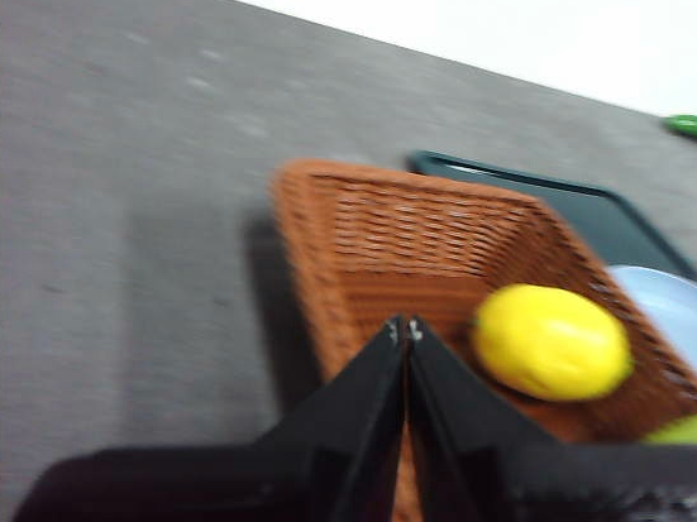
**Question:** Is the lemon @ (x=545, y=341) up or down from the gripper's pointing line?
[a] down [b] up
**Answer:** [a] down

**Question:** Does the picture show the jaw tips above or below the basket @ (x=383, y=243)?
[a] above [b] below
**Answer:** [b] below

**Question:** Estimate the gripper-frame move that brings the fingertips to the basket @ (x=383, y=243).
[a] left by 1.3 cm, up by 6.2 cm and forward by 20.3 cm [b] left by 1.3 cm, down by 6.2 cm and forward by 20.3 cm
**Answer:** [b] left by 1.3 cm, down by 6.2 cm and forward by 20.3 cm

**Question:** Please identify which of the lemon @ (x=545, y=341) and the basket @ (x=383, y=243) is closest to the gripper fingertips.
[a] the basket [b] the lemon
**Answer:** [b] the lemon

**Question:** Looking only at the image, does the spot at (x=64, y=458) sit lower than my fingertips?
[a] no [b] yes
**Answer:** [b] yes

